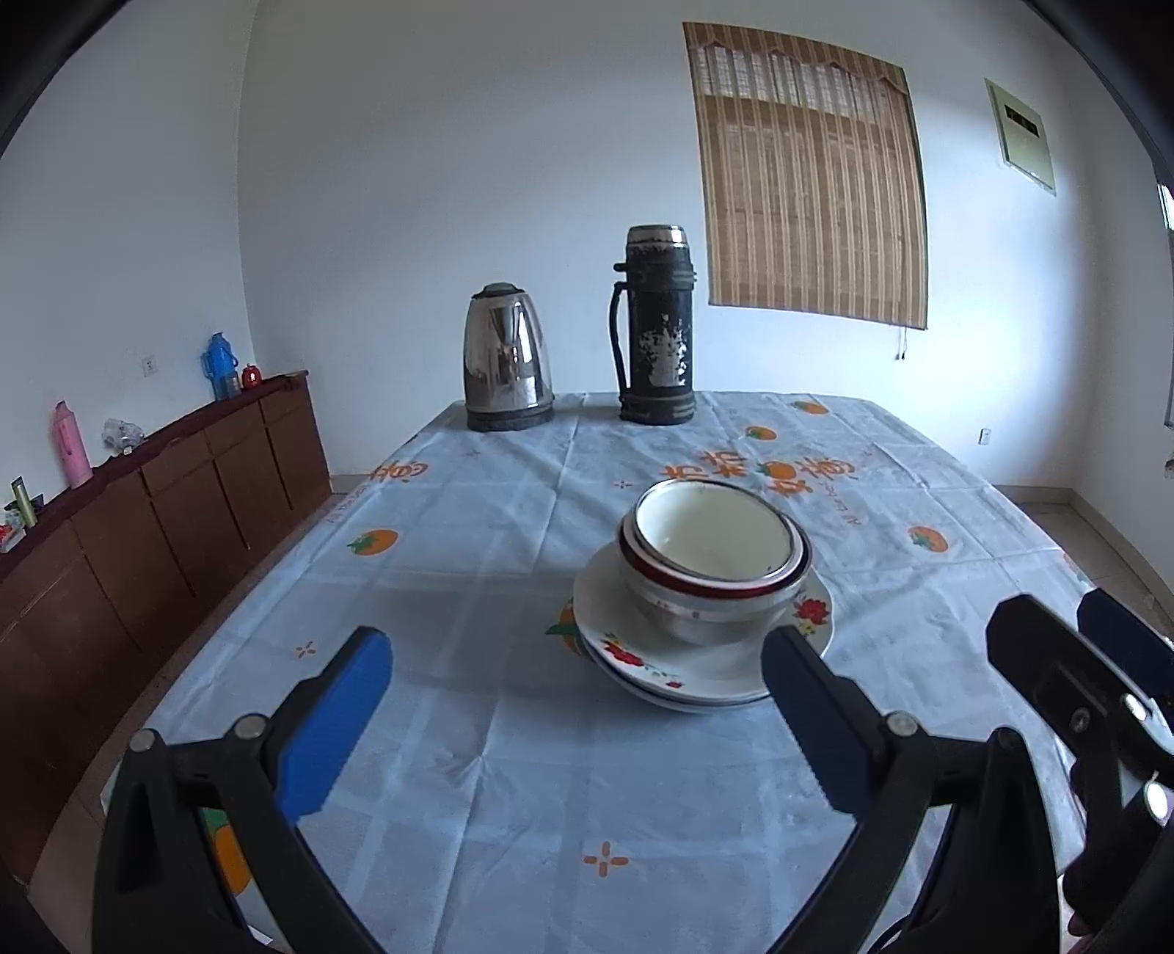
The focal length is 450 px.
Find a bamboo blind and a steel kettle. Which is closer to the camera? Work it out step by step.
Bamboo blind: pixel (797, 160), depth ≈ 140.0 cm
Steel kettle: pixel (507, 369), depth ≈ 72.0 cm
Compare the depths: 72.0 < 140.0
Closer to the camera: steel kettle
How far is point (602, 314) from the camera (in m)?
1.86
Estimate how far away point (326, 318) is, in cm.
200.8
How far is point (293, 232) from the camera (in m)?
1.78
